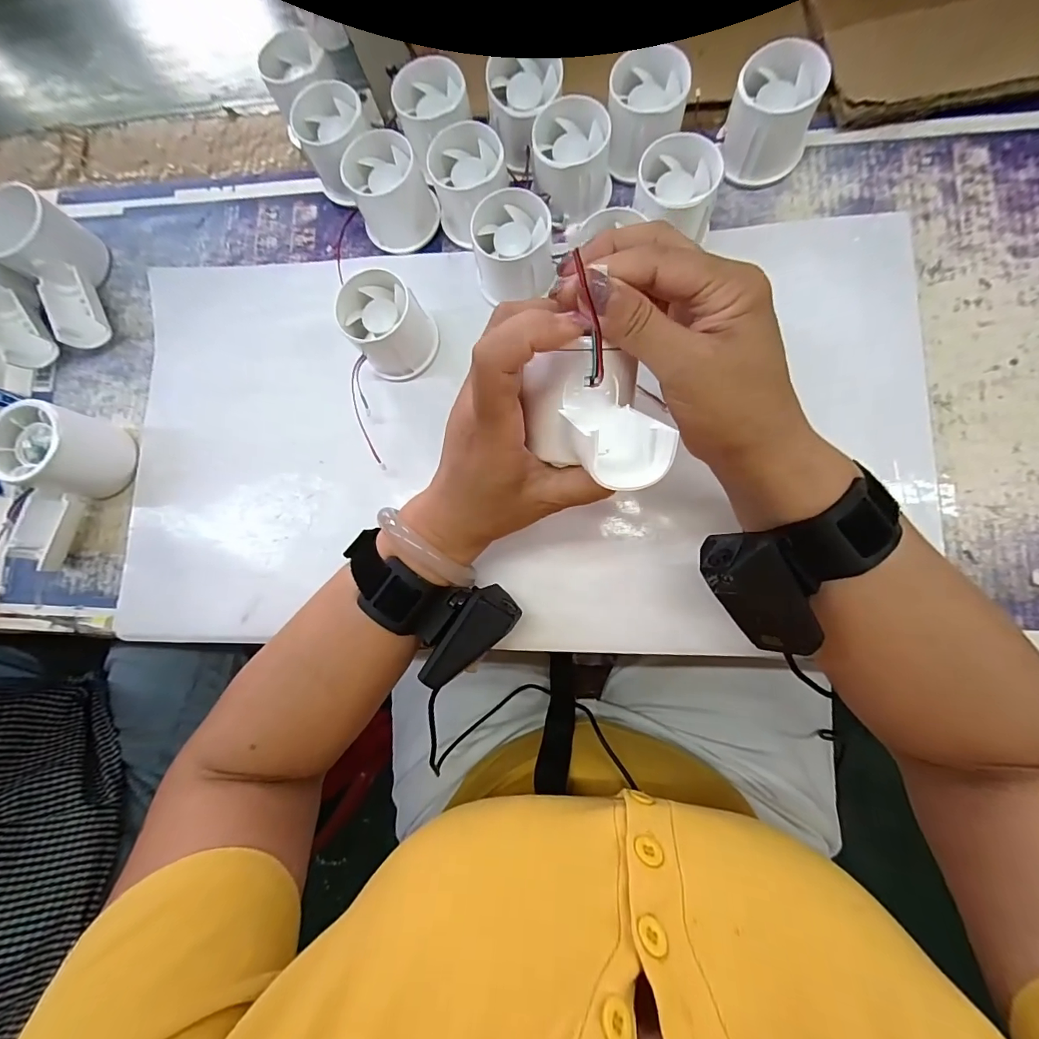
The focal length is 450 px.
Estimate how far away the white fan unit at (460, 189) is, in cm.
31.6
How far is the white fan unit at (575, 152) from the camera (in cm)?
30.9
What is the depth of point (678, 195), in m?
0.276
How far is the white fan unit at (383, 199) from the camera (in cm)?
32.6
